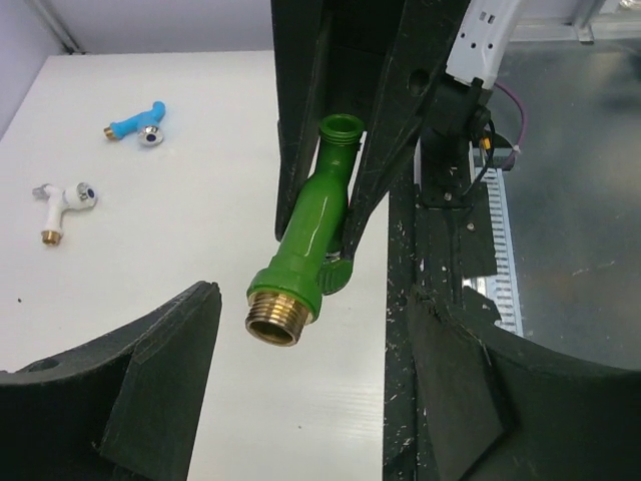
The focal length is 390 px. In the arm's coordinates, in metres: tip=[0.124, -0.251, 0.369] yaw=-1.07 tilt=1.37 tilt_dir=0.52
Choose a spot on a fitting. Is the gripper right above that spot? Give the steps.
Fitting: at (285, 293)
Going straight down, the gripper lands at: (312, 290)
Offset right in the image ≈ -0.006 m
Offset up in the image ≈ -0.007 m
Image right, in the arm's axes = (cos(yaw), sin(yaw)) = (cos(-1.07), sin(-1.07)) = (0.480, -0.877)
Image up, in the arm's axes = (-sin(yaw), cos(yaw)) = (0.877, 0.480)
Move = offset right · image right + offset up · image up = -0.006 · (0.480, -0.877) + (-0.007) · (0.877, 0.480) = (-0.009, 0.002) m
New position = tip + move = (0.124, -0.251) + (-0.009, 0.002) = (0.115, -0.249) m
Length of the move = √((-0.009)² + 0.002²) = 0.009 m
Lined up (within 0.02 m)? 0.009 < 0.02, so yes
